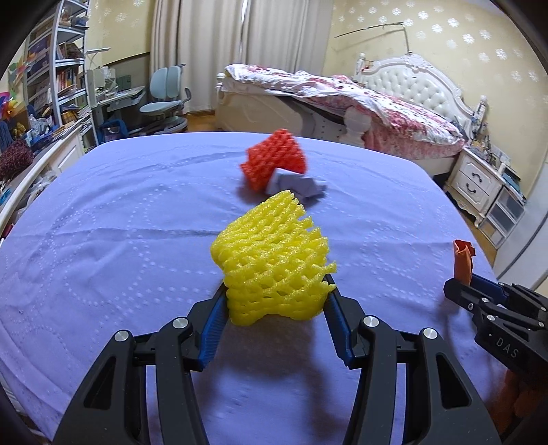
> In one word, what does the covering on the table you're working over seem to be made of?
Fabric
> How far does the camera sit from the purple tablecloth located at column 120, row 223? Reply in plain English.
From the look of it, the purple tablecloth located at column 120, row 223 is 17.9 centimeters from the camera.
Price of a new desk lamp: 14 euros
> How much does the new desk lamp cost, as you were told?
14 euros
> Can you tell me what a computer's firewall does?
It filters network traffic to block unwanted connections.
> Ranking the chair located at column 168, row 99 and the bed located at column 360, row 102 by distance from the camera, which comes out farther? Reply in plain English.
Seen from the camera, of the chair located at column 168, row 99 and the bed located at column 360, row 102 the further one is the chair.
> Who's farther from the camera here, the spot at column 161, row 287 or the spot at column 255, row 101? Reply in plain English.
Comparing the spot at column 161, row 287 with the spot at column 255, row 101, the object at greater depth is the spot at column 255, row 101.
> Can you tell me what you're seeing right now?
I see black gripper fingers around a crumpled yellow ball over a covered table, with a red and a grey object further back and a bedroom with a bed and a desk chair behind.
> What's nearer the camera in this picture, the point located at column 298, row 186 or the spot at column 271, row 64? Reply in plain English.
Between the point located at column 298, row 186 and the spot at column 271, row 64, the one more in the foreground is the point located at column 298, row 186.
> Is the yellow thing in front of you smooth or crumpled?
It's crumpled
